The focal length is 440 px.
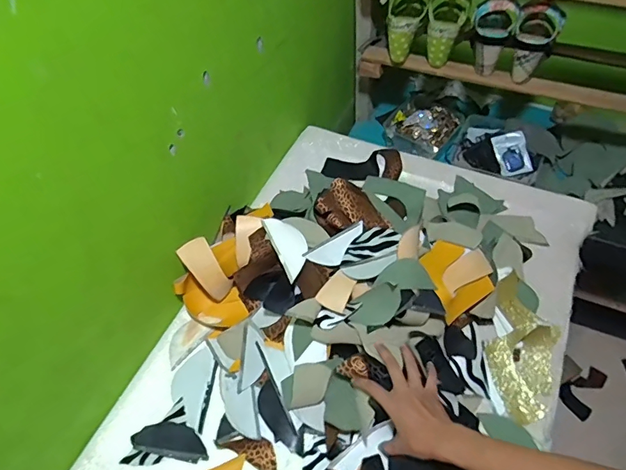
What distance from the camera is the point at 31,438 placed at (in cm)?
55.5

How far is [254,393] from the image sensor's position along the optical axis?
2.147 ft

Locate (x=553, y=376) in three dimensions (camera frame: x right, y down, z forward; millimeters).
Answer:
(365, 214, 662)

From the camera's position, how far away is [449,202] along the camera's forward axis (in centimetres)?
83.9

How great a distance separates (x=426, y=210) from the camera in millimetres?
830

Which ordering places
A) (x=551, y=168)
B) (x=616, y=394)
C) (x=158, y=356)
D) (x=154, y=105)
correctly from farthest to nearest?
(x=616, y=394)
(x=551, y=168)
(x=158, y=356)
(x=154, y=105)

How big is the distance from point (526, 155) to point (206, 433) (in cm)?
86.6

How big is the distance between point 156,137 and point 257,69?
0.25m

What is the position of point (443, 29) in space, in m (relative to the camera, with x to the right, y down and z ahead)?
(0.254, -0.400, 0.865)

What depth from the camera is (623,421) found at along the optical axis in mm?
1289

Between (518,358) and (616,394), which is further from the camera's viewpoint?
(616,394)

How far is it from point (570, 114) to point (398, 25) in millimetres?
554

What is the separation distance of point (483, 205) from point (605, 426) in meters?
0.93

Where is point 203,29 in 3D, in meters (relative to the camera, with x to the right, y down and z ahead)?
(-0.147, -0.274, 0.602)

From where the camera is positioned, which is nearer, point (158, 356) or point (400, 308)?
point (400, 308)

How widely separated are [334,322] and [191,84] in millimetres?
390

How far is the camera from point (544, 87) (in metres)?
0.87

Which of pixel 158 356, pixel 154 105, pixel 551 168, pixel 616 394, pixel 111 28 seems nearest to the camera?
pixel 111 28

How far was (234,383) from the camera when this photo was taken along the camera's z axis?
66.4 centimetres

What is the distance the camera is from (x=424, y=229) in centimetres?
78.6

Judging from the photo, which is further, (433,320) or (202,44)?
(433,320)

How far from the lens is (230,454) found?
0.63 meters

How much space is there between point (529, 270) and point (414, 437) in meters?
0.39
